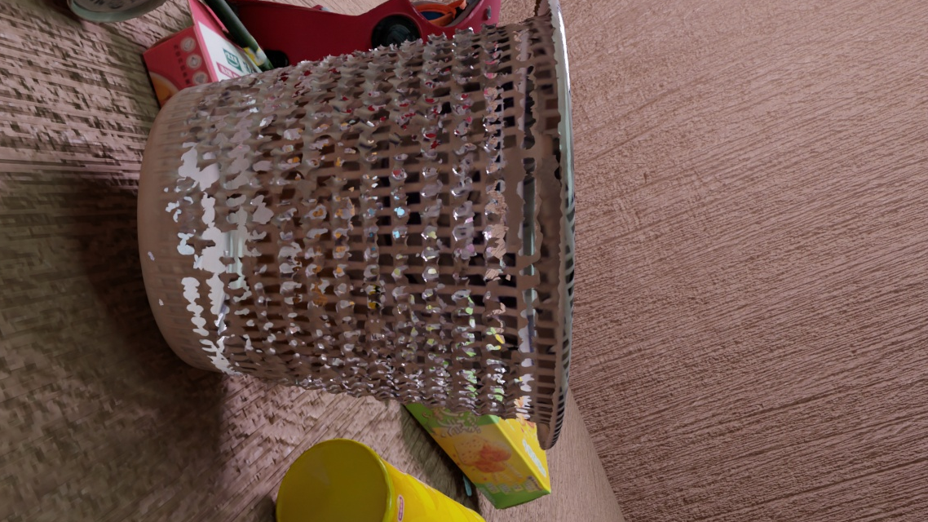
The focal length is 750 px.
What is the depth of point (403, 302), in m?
0.71
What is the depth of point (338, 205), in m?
0.49
